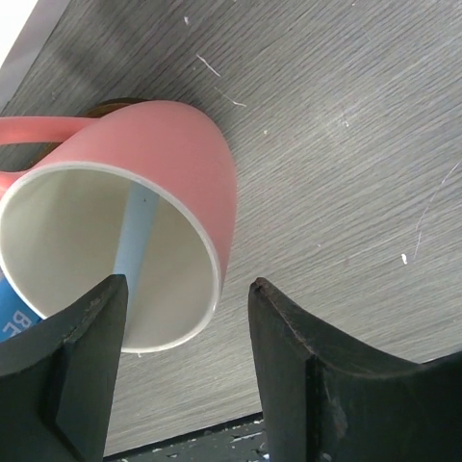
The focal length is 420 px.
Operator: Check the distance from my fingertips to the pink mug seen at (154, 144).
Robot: 5.1 centimeters.
